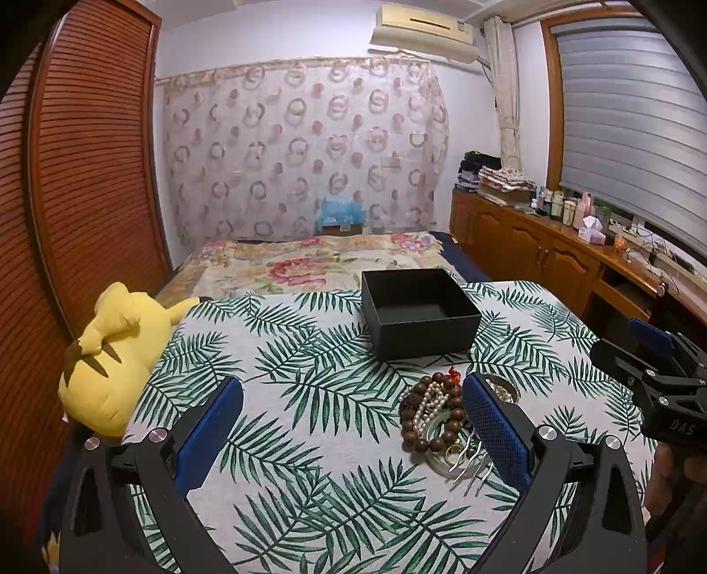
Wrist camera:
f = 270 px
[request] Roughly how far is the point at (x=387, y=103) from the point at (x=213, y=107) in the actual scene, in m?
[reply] 1.36
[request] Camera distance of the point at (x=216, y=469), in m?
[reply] 0.19
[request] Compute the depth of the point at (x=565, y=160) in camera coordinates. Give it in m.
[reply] 1.29
